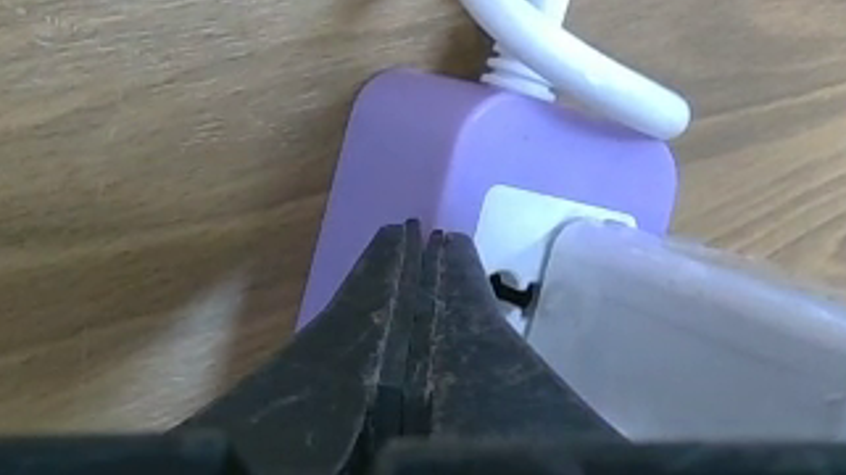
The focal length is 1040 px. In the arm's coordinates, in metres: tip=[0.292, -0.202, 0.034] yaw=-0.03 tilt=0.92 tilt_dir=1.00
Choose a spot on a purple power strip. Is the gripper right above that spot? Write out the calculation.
Purple power strip: at (433, 141)
Going straight down, the gripper lands at: (350, 220)
Error right in the image ≈ 0.004 m
Error up in the image ≈ 0.015 m
Image right, in the arm's axes = (cos(yaw), sin(yaw)) = (cos(-0.03), sin(-0.03)) = (1.000, -0.030)
Image up, in the arm's axes = (-sin(yaw), cos(yaw)) = (0.030, 1.000)
Move = error right × image right + error up × image up = 0.004 × (1.000, -0.030) + 0.015 × (0.030, 1.000) = (0.004, 0.015) m
Goal = tip + move = (0.292, -0.202) + (0.004, 0.015) = (0.296, -0.187) m
Length of the move = √(0.004² + 0.015²) = 0.016 m
Lined up (within 0.02 m)? 0.016 < 0.02, so yes
